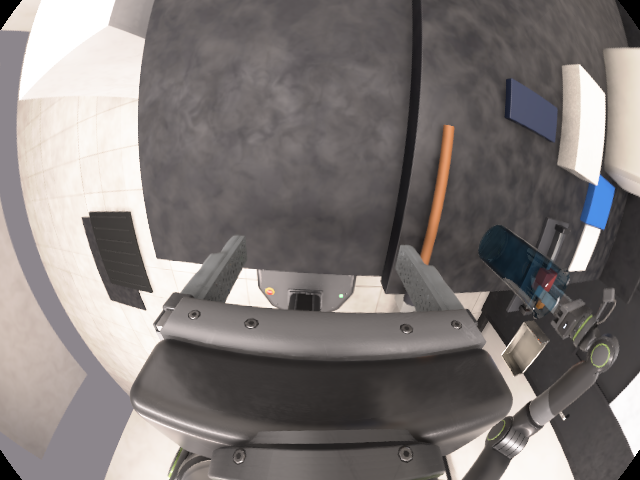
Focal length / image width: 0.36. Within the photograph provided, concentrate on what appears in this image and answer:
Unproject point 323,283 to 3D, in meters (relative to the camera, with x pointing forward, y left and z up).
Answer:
(1.142, -0.018, -0.218)

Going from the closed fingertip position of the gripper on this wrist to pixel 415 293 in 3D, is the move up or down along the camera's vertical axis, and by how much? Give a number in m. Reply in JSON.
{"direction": "down", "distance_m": 0.023}

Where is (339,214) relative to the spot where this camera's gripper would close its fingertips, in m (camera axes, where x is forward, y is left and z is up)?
(0.195, -0.028, 0.049)

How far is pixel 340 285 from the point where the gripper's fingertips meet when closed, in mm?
1014

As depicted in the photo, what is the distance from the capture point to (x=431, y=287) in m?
0.113

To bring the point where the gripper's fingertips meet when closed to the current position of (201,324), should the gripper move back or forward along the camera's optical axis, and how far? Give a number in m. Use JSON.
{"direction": "back", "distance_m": 0.100}

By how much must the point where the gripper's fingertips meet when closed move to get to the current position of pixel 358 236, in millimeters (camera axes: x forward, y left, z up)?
(211, -61, 15)

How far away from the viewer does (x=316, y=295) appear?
114.1 cm

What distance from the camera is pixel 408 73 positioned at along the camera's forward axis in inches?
10.29

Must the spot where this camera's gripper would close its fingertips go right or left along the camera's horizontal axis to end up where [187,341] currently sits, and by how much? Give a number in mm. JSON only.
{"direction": "left", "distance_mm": 43}

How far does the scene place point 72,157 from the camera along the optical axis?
1.013 metres

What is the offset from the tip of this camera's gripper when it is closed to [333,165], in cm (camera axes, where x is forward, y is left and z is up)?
(16.2, -1.8, 11.8)

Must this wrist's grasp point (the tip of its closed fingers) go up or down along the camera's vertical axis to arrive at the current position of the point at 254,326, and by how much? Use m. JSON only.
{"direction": "down", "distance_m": 0.018}

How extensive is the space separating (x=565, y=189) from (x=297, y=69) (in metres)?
0.572

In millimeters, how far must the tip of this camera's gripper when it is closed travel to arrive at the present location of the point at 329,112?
230

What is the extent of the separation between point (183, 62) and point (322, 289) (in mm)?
1084

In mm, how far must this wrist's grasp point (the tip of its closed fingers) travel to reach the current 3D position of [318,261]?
233

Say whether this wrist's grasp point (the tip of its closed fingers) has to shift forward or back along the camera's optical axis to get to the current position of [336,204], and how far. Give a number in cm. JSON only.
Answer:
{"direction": "forward", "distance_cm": 18.8}

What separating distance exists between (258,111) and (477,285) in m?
0.492

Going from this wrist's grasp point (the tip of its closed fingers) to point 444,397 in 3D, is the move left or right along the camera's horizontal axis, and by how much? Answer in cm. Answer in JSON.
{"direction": "right", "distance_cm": 3.0}
